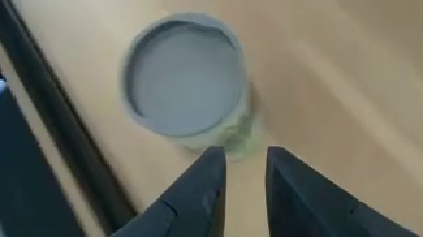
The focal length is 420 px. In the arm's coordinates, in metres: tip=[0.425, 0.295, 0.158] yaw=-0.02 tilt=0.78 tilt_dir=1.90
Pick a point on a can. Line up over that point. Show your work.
Can: pixel (185, 86)
Spot straight below the gripper: (312, 216)
Error right in the picture ≈ -0.047 m
Error up in the picture ≈ 0.058 m
Picture right, in the arm's axes = (cos(yaw), sin(yaw)) = (cos(-0.02), sin(-0.02)) = (1.000, -0.020)
Picture up, in the arm's axes = (-sin(yaw), cos(yaw)) = (0.020, 1.000)
Move = error right * picture right + error up * picture up = -0.047 * (1.000, -0.020) + 0.058 * (0.020, 1.000) = (-0.046, 0.059) m
Target = tip + move = (0.425, 0.295) + (-0.046, 0.059) = (0.379, 0.354) m
Distance to move = sqrt((-0.046)^2 + 0.059^2) = 0.075 m
Already lined up (within 0.02 m)? 0.075 >= 0.02, so no
